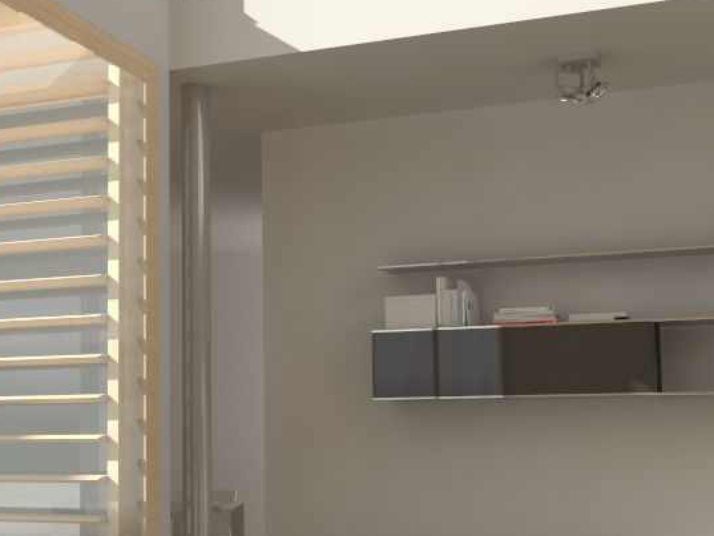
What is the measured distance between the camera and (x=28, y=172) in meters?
3.82

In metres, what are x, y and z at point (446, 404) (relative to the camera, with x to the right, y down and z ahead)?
(0.41, 0.63, 5.44)

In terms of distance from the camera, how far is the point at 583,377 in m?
4.97

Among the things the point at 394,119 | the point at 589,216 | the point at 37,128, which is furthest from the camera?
the point at 394,119

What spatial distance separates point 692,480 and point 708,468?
82 millimetres

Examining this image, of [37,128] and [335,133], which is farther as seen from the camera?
[335,133]

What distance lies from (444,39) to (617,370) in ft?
5.01

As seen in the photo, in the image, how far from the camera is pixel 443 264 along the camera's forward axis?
209 inches

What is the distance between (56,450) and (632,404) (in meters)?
2.56

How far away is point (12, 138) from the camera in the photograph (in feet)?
12.3

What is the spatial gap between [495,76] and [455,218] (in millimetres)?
744

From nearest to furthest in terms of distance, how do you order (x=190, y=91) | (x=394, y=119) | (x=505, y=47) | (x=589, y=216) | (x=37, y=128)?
(x=37, y=128) → (x=505, y=47) → (x=190, y=91) → (x=589, y=216) → (x=394, y=119)

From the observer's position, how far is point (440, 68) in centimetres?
495

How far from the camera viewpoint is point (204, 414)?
15.9ft

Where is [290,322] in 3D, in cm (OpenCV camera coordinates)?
(-32, 27, 573)

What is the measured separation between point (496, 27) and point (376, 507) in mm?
2283

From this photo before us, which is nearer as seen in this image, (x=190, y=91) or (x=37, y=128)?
(x=37, y=128)

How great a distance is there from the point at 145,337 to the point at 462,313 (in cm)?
146

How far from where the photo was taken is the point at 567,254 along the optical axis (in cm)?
515

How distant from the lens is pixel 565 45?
4.71 meters

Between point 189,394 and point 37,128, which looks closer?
point 37,128

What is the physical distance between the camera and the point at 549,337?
5029mm

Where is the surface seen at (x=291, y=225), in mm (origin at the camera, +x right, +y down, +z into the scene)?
(-321, -208, 5784)
